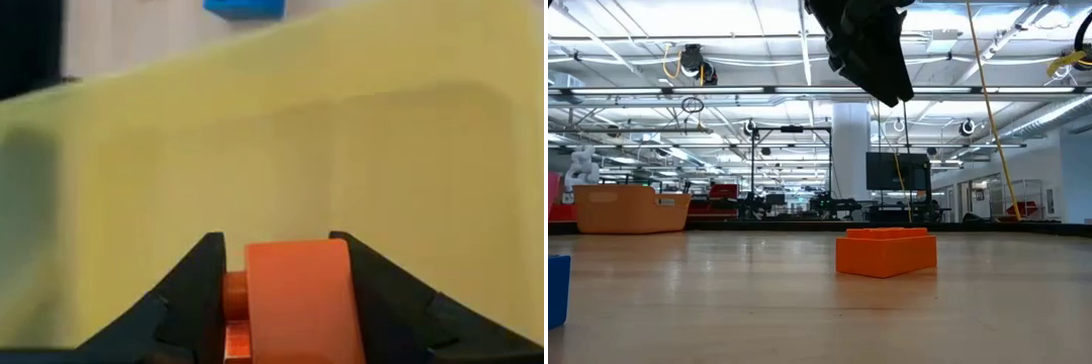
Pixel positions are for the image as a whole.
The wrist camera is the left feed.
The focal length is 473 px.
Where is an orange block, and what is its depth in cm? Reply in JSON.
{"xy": [300, 322], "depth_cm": 7.7}
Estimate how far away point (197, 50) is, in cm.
23.1
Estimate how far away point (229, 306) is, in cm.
8.3
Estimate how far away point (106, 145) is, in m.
0.267
